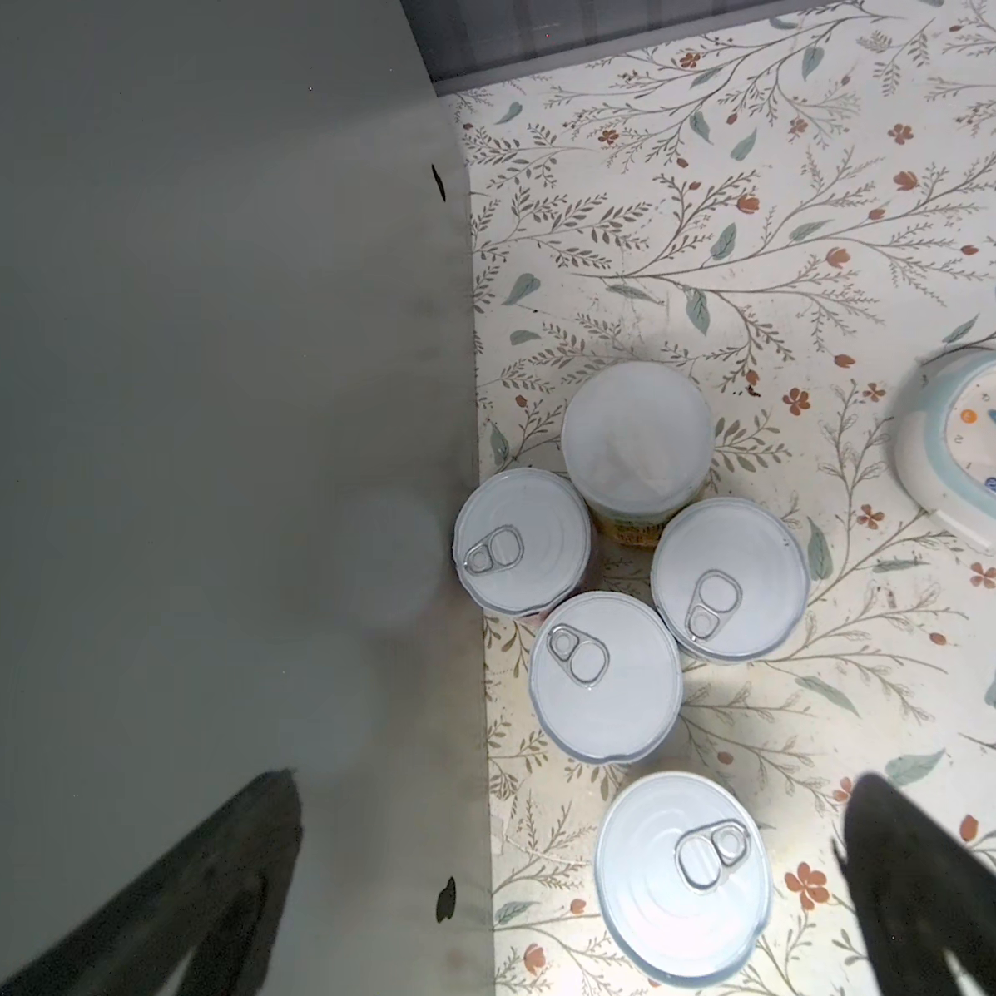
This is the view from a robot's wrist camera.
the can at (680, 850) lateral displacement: 4.9 cm to the right
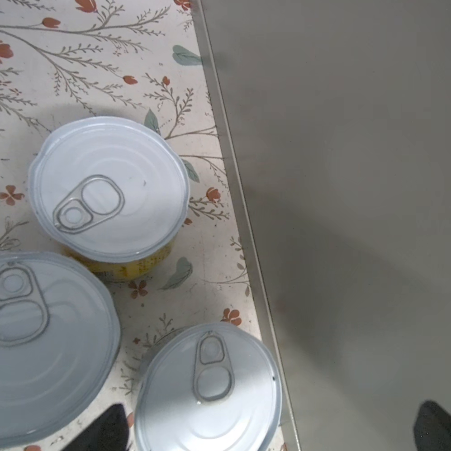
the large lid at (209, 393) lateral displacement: 3.0 cm to the left
